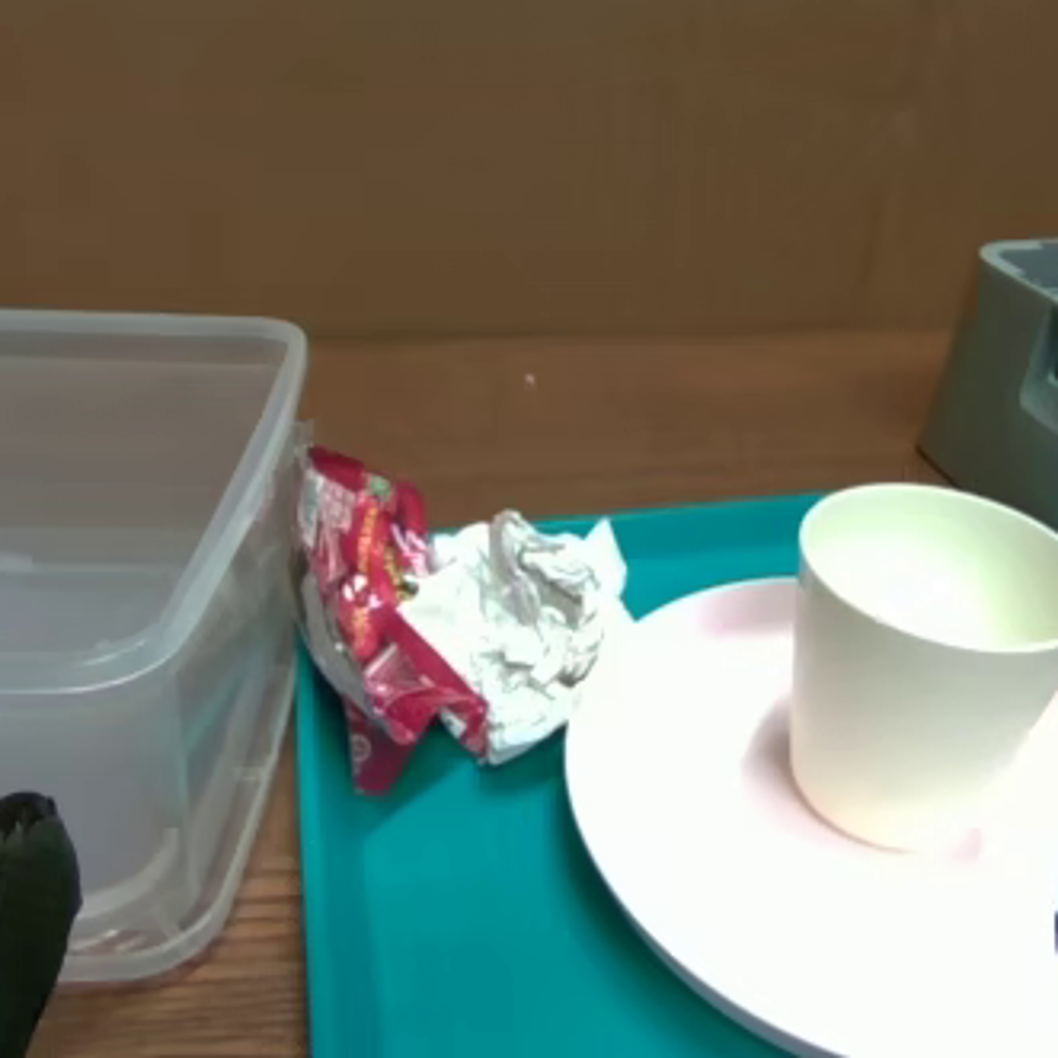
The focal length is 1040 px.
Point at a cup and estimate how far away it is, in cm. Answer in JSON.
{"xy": [947, 605], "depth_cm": 30.4}
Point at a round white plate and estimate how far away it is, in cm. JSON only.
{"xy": [877, 950], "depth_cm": 26.9}
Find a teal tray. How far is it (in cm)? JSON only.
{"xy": [481, 957], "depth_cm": 26.5}
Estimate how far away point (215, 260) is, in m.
0.578
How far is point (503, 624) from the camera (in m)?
0.339
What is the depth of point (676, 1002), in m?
0.258
